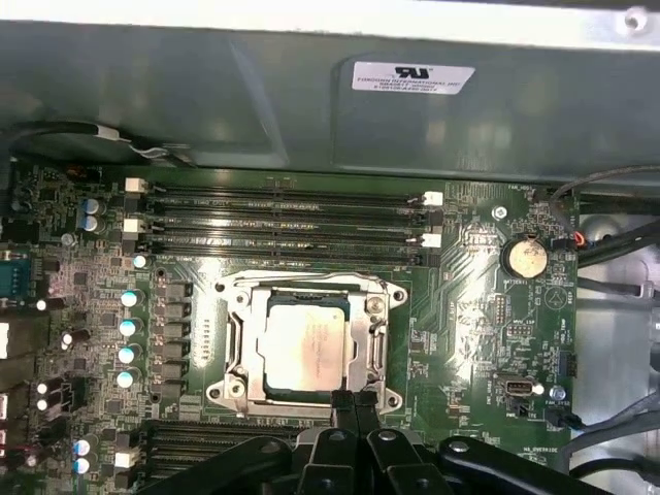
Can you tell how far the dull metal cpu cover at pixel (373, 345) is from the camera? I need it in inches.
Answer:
Depth: 8.3 inches.
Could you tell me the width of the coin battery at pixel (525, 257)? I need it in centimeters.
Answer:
Approximately 2.4 centimeters.
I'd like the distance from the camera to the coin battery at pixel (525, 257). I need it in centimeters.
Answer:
Maybe 21.2 centimeters.
